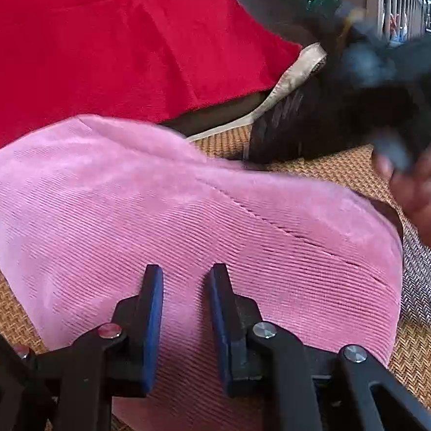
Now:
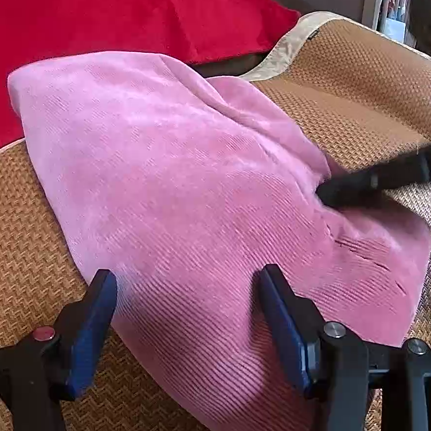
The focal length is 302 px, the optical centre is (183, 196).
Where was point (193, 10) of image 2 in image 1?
[192, 51]
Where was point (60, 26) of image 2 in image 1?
[56, 74]
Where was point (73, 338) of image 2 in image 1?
on the gripper
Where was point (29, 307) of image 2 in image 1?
hidden
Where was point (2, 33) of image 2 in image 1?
out of view
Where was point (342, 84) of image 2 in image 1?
hidden
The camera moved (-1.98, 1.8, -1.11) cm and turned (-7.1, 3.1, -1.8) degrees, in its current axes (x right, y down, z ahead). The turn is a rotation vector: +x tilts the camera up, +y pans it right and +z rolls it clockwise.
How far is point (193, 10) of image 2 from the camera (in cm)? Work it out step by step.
In image 1: (192, 51)
Lens distortion: too large to triangulate
Depth ≈ 47.6 cm
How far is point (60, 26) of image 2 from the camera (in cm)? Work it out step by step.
In image 1: (56, 74)
Lens distortion: too large to triangulate
Depth ≈ 36.8 cm
